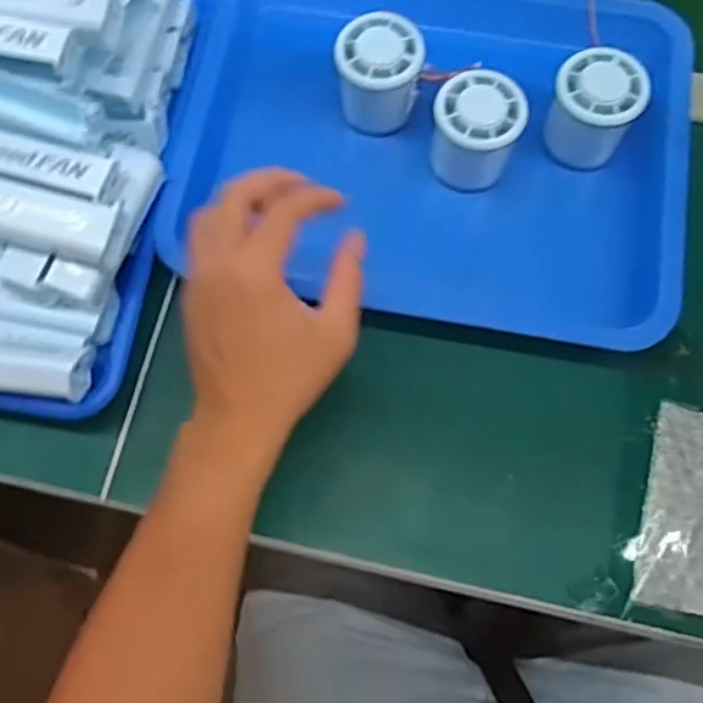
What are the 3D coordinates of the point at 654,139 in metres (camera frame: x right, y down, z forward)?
(0.202, -0.142, 0.499)

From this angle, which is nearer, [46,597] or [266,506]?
[266,506]

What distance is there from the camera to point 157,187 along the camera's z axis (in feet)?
1.575

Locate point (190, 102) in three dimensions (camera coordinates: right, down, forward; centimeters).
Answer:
(-11.0, -17.0, 51.1)

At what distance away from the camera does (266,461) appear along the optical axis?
0.376 meters

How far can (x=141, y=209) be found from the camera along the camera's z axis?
1.527ft

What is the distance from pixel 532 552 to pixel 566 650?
23.7 cm

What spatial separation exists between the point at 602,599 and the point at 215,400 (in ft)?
0.822

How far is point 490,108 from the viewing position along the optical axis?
1.540ft

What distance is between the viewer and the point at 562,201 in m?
0.535

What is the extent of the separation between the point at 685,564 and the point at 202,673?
0.915 ft

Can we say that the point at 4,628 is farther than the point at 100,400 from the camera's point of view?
Yes

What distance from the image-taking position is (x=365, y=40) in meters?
0.486

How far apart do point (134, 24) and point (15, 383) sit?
0.247 meters

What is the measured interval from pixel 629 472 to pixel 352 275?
210mm

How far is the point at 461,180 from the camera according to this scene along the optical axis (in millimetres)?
517

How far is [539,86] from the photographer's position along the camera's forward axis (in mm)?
525

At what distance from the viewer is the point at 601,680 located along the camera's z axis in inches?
21.76

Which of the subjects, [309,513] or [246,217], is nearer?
[246,217]

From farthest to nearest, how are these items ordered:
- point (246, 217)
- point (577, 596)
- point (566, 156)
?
point (566, 156), point (577, 596), point (246, 217)

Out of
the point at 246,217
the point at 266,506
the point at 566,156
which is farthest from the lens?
the point at 566,156

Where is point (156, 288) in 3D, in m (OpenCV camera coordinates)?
(-0.126, -0.040, 0.484)
